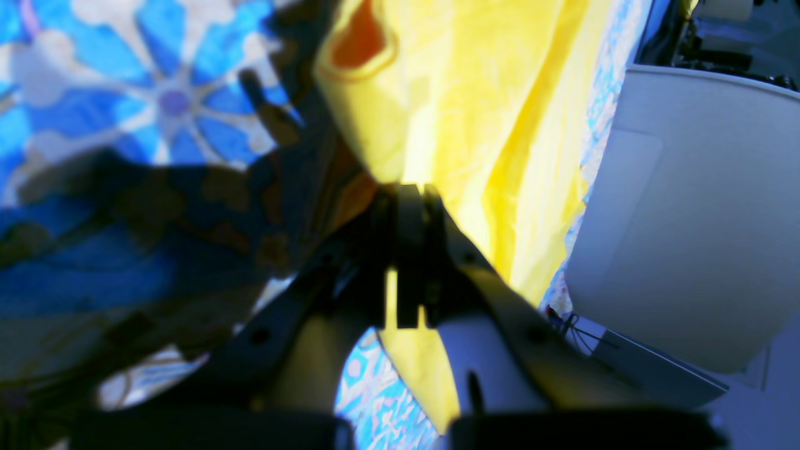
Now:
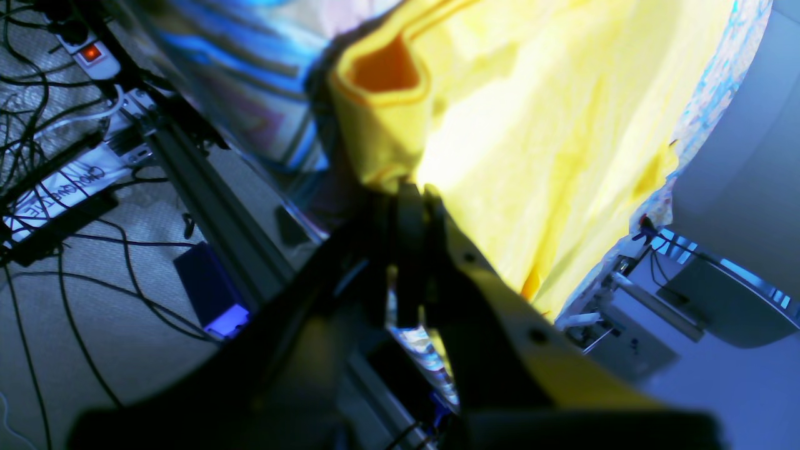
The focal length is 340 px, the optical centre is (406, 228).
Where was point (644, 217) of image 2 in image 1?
[548, 308]
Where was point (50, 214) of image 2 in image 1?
out of view
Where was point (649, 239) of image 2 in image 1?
[561, 329]
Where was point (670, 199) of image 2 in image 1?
[566, 287]
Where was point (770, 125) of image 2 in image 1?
[623, 228]
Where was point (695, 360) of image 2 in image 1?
hidden
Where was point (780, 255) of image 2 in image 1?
[670, 333]
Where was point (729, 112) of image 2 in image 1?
[590, 219]
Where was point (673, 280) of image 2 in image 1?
[599, 353]
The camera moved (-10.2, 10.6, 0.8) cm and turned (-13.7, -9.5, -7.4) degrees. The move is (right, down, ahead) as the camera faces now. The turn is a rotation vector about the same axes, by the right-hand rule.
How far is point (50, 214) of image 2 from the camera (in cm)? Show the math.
In image 1: out of view, so can't triangulate
Depth ≈ 61.6 cm
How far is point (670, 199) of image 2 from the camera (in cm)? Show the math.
In image 1: (566, 287)
Lens distortion: small
With the camera's turn undone = (566, 287) rotated by (13.7, 9.5, 7.4) degrees = (632, 232)
Shift in x = 632 - 670 = -38 px
Pixels from centre = 632 - 406 = 226 px
Depth = (focal length · move right - pixels from centre · move ahead) / shift = (340 · (-10.2) - 226 · 0.8) / (-38) = (-3468 - 180.8) / (-38) = -3648.8 / (-38) = 96.0 cm
